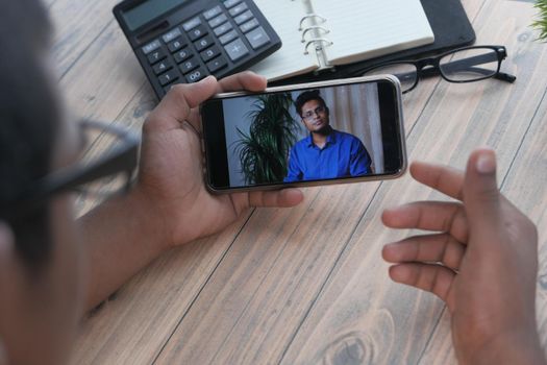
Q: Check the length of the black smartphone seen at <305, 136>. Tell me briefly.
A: Roughly 15.8 cm.
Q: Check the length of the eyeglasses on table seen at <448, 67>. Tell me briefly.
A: Roughly 12.5 cm.
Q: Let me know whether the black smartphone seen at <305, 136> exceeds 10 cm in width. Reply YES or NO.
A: NO
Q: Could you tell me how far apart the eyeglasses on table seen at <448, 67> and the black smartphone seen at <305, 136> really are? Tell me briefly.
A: 15.1 cm or so.
